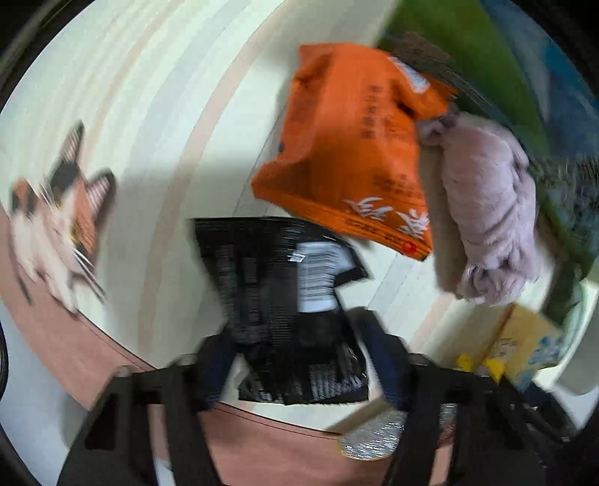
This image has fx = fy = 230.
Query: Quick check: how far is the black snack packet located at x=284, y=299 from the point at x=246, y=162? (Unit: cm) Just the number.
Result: 6
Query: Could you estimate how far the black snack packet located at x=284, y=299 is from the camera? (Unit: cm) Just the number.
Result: 9
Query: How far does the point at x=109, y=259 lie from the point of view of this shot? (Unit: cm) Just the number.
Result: 9
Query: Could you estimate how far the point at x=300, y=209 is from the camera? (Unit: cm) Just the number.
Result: 7
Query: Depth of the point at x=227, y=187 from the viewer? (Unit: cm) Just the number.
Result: 9
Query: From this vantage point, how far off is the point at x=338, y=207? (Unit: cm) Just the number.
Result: 7
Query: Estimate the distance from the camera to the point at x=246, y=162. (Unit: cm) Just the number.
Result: 9
